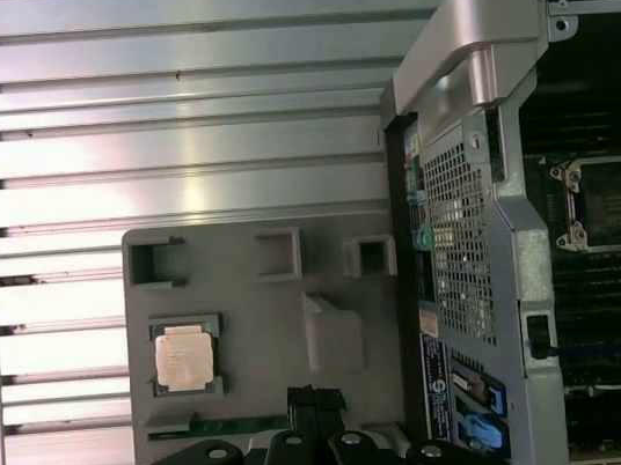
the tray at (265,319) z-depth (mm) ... 364
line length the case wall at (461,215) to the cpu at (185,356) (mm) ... 223
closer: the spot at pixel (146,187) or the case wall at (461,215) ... case wall at (461,215)
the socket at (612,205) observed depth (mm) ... 374
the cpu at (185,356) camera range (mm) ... 344
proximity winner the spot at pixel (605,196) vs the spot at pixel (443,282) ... spot at pixel (443,282)
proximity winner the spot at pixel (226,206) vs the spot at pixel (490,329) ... spot at pixel (490,329)
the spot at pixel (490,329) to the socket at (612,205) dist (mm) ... 210
